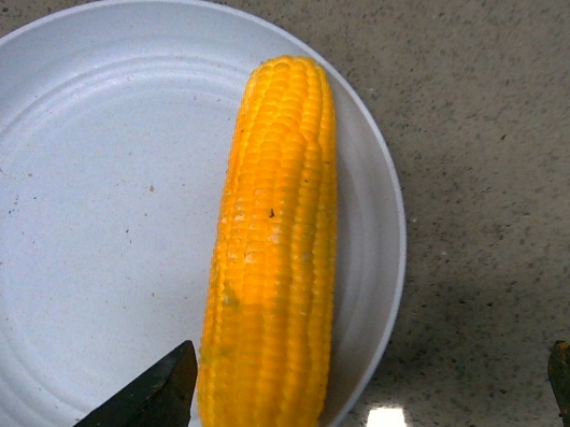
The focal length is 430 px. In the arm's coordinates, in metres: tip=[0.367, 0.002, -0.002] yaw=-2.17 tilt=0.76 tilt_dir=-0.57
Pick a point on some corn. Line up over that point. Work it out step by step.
Corn: at (266, 347)
Going straight down, the gripper lands at: (352, 354)
Gap right in the image ≈ -0.031 m
Gap up in the image ≈ 0.002 m
Image right, in the arm's axes = (cos(yaw), sin(yaw)) = (cos(-2.17), sin(-2.17)) = (-0.564, -0.826)
Image up, in the arm's axes = (-sin(yaw), cos(yaw)) = (0.826, -0.564)
Move = gap right * image right + gap up * image up = -0.031 * (-0.564, -0.826) + 0.002 * (0.826, -0.564) = (0.019, 0.024) m
Goal = tip + move = (0.367, 0.002) + (0.019, 0.024) = (0.386, 0.026) m
Distance to move = sqrt(0.019^2 + 0.024^2) = 0.031 m
Lined up before moving (within 0.02 m)? 0.031 >= 0.02, so no
